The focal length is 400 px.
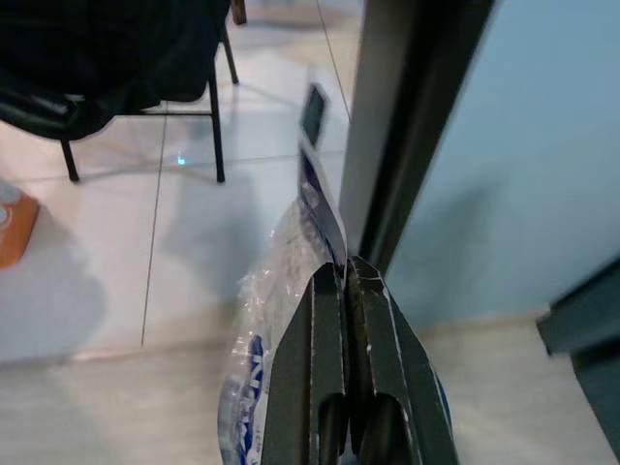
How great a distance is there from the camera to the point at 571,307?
788mm

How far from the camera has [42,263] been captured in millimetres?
936

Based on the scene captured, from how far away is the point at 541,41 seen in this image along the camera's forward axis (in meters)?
0.27

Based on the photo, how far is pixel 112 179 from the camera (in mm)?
1071

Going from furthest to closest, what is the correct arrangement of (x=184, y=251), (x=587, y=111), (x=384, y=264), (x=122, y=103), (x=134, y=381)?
(x=184, y=251)
(x=134, y=381)
(x=122, y=103)
(x=384, y=264)
(x=587, y=111)

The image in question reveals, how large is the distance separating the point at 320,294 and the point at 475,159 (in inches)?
13.52

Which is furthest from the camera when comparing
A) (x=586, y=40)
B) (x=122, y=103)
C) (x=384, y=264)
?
(x=122, y=103)

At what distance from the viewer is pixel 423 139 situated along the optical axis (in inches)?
13.45

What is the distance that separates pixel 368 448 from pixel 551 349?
0.96 metres

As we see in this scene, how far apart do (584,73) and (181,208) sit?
0.92 m

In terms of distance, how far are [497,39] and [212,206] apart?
34.01 inches

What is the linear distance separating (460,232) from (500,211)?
55 millimetres

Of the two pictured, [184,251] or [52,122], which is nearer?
[52,122]

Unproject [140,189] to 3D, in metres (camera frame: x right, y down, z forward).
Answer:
(-0.463, -0.116, 1.056)

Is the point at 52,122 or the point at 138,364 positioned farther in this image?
the point at 138,364

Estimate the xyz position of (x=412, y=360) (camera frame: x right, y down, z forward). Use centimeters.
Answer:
(1.8, 2.3, 7.1)

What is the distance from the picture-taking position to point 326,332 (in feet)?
0.24

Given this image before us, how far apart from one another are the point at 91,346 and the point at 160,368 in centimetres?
16.5

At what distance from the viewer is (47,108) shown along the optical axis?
677 millimetres

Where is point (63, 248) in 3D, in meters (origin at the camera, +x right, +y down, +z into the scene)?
(-0.611, 0.039, 0.957)

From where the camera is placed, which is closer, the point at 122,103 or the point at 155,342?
the point at 122,103

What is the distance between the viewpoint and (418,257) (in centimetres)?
54.6

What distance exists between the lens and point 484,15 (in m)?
0.25
